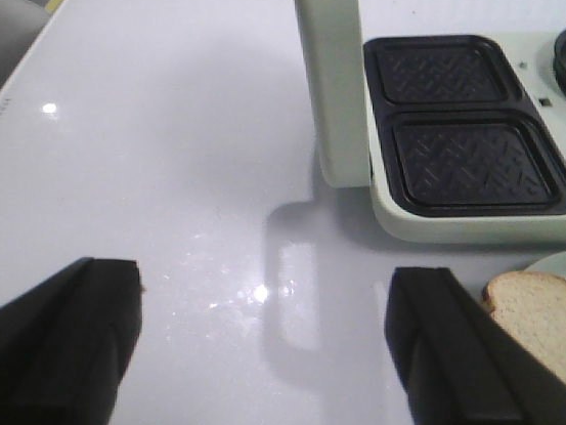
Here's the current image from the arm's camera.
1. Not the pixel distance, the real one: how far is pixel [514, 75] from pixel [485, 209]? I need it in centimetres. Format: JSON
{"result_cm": 17.5}
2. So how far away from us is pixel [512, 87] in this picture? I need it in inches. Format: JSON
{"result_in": 18.0}
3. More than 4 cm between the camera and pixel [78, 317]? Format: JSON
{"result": true}
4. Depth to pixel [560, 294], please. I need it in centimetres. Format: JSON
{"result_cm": 35.9}
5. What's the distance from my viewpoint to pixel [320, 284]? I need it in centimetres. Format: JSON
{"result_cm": 40.1}
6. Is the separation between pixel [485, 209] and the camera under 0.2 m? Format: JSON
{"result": false}
